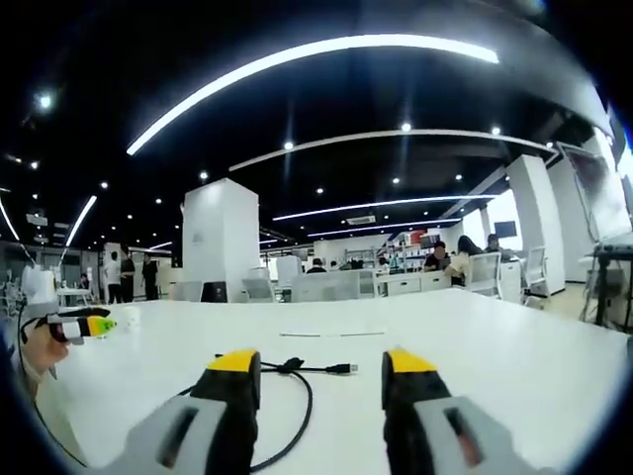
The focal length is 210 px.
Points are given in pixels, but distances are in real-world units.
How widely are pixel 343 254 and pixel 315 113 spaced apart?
12.955 ft

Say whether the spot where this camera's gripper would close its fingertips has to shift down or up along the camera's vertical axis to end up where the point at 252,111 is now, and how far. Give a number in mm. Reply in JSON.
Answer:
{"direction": "up", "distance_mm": 1835}

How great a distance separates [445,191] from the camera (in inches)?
187.05

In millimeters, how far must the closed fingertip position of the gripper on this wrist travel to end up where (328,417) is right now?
153

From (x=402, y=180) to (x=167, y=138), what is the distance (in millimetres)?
4631

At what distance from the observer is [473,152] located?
2.848 m

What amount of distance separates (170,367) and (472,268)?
237.8cm

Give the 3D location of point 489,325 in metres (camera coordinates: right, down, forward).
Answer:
(0.408, 0.174, 0.354)

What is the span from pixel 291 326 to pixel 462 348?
520 millimetres

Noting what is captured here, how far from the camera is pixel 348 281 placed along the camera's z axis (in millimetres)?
1240

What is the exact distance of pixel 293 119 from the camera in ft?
7.760

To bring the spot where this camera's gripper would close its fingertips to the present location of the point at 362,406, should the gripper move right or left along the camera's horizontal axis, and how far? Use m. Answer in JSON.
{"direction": "right", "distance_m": 0.043}

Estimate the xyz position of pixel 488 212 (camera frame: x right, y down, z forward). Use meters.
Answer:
(5.749, -1.379, 5.283)

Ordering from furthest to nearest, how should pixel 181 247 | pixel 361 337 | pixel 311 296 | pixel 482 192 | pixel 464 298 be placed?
pixel 482 192
pixel 181 247
pixel 311 296
pixel 464 298
pixel 361 337

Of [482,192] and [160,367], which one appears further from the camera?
[482,192]

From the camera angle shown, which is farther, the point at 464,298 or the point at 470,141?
the point at 470,141

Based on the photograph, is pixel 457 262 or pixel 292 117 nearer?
pixel 457 262

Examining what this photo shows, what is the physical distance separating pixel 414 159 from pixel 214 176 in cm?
373.1

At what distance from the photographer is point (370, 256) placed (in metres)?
5.515

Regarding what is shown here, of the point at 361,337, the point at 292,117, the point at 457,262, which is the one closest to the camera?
the point at 361,337

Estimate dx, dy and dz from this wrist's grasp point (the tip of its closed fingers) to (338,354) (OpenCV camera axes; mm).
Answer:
(29, 155, 265)

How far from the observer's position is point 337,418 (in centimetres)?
18.7

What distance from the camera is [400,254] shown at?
547.4 centimetres

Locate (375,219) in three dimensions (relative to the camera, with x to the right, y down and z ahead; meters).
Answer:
(1.549, -0.924, 5.567)

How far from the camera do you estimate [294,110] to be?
2192 mm

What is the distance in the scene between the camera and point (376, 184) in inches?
176.87

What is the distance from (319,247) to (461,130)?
4.562 m
